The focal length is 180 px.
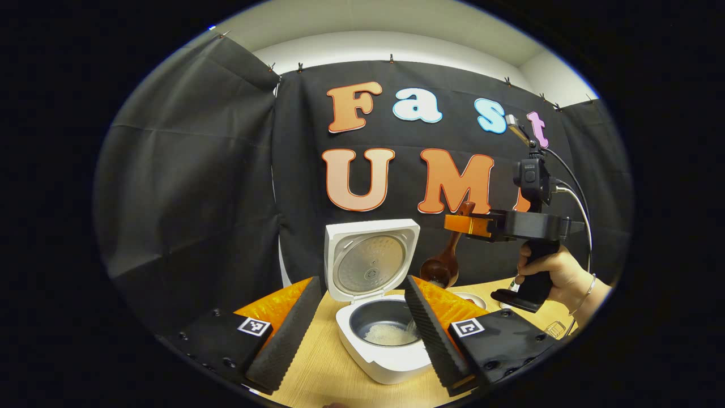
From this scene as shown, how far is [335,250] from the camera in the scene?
0.344 m

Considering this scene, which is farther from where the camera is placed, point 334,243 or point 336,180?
point 336,180

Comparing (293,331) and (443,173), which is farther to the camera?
(443,173)

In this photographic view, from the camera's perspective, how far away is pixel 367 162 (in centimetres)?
76.0

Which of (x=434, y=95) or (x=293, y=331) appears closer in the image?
(x=293, y=331)

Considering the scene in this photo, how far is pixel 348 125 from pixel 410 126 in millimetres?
286

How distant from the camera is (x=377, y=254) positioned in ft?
1.349

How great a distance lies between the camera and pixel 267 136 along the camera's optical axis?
0.763 meters

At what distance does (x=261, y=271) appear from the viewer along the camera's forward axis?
2.232 feet

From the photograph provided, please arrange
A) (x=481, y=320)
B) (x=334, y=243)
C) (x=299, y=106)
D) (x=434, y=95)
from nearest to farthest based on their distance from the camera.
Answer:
(x=481, y=320), (x=334, y=243), (x=434, y=95), (x=299, y=106)

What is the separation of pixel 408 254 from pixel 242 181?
686 mm

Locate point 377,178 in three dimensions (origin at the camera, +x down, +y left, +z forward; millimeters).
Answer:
(-134, -60, 753)

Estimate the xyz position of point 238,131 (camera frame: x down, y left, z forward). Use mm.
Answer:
(-354, 518, 559)

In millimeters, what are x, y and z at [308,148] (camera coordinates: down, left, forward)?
(-322, 272, 825)

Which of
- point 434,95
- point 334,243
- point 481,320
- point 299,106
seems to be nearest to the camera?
point 481,320

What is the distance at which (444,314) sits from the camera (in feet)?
0.269

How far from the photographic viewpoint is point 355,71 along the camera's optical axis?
0.720 meters

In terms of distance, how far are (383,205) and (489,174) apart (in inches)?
19.91

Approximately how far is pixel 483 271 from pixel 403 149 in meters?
0.760

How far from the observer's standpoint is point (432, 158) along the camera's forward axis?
0.684m

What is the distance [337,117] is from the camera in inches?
29.99

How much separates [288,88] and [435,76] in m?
0.815

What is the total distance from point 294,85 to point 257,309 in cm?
114.8
